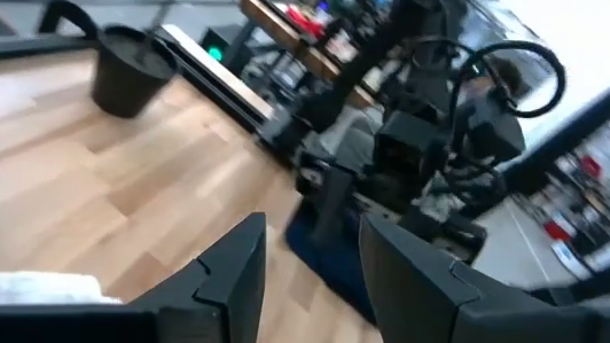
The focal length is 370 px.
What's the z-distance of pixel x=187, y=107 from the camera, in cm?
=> 69.5 centimetres
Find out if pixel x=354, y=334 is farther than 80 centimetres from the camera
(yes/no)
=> no
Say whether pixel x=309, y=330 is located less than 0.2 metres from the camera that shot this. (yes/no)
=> no
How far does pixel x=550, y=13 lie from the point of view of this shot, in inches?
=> 156.2 inches
